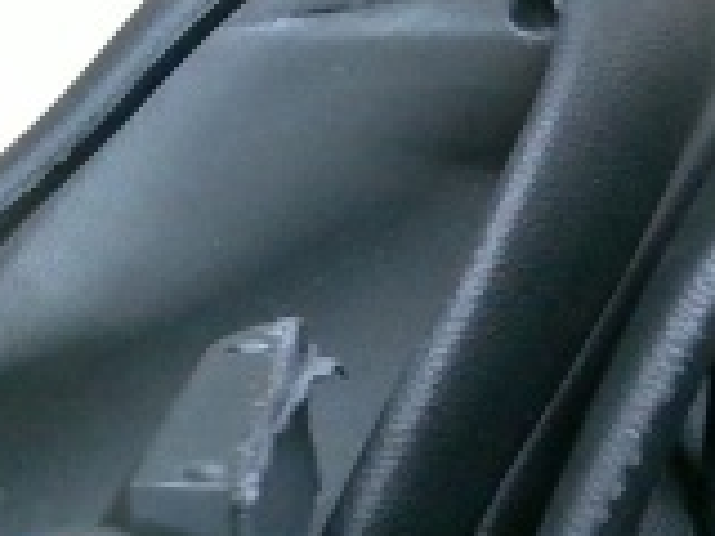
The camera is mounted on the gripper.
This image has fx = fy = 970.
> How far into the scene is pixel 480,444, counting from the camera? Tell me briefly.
8.1 cm from the camera.
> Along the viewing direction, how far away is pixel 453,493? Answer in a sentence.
That's 8.0 cm.
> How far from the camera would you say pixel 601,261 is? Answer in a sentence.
I'd estimate 8.5 cm.
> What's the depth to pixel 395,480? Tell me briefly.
Looks like 8.0 cm.
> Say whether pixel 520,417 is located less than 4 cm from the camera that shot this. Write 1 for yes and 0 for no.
0
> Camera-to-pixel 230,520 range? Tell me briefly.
7.1 cm, roughly.
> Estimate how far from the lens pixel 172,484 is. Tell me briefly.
Looks like 7.3 cm.
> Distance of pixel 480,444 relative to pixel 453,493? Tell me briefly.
About 0.5 cm apart.
